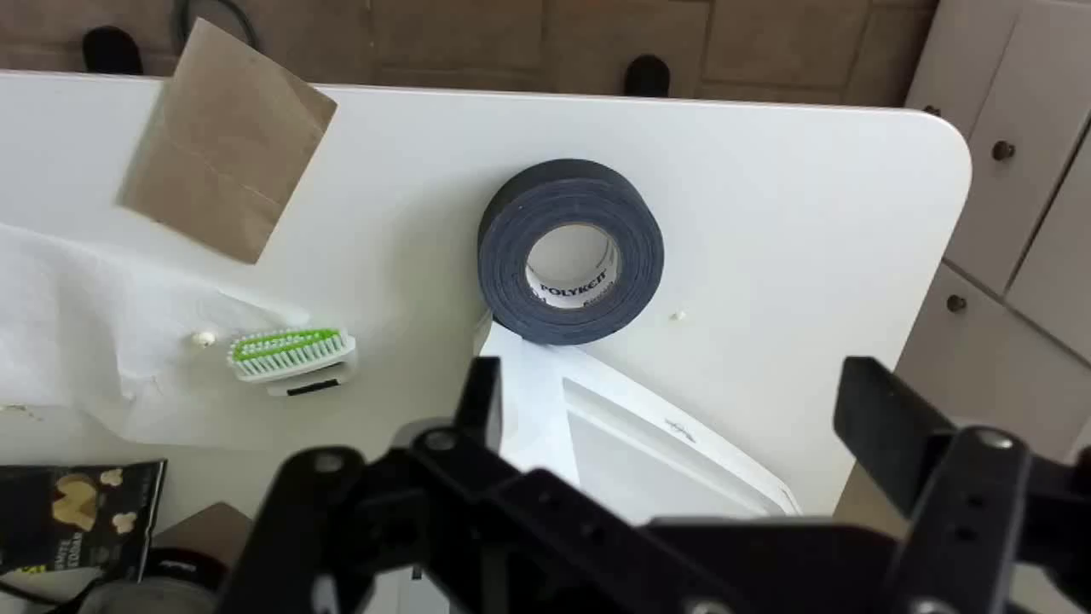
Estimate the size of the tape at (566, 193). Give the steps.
True size ≈ 15.7 cm
Opposite edges: (571, 159), (571, 344)
Apparent size = 344 − 159 = 185 px
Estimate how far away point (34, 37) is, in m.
1.091
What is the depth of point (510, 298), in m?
0.520
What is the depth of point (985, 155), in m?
1.089
